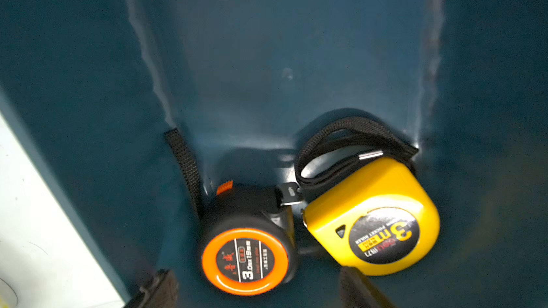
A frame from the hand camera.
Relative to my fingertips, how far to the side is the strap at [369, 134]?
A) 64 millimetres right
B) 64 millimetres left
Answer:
A)
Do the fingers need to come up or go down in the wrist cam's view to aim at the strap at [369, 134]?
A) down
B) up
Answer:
B)
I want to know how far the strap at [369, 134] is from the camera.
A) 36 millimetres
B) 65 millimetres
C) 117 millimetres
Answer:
C)
